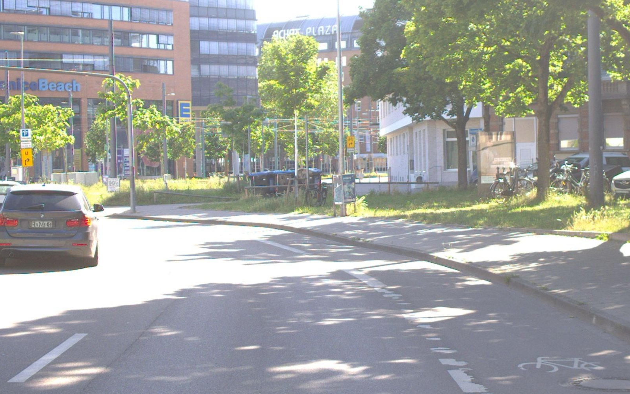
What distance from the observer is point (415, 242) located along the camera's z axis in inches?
1066

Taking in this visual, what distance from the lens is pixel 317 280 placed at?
19380mm

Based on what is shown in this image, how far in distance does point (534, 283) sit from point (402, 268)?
4.24m

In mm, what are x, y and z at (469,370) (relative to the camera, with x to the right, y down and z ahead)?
(1199, 1334, 10444)

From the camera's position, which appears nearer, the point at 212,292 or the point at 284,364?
the point at 284,364

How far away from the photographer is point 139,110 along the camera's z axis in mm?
65122

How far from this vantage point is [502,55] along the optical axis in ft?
144

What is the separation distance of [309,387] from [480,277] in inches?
415

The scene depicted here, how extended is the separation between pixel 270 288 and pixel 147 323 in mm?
4548

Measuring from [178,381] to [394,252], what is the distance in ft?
53.9

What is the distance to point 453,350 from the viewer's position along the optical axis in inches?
457

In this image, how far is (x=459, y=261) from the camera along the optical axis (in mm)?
22741

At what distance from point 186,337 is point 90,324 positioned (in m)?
1.52

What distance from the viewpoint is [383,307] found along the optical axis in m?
15.4

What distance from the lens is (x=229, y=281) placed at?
1891cm

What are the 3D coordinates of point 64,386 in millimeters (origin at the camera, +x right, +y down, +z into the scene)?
(-1767, 1327, 9512)

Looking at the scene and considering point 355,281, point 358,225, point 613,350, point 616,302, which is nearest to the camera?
point 613,350

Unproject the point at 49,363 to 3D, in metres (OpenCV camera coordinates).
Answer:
(-2.09, 1.31, 10.63)

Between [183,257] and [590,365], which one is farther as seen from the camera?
[183,257]

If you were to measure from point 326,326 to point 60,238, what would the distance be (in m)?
9.26

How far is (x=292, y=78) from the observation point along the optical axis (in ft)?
157

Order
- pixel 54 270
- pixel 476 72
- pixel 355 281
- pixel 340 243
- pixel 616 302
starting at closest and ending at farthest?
pixel 616 302, pixel 355 281, pixel 54 270, pixel 340 243, pixel 476 72

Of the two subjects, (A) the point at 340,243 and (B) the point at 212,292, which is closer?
(B) the point at 212,292
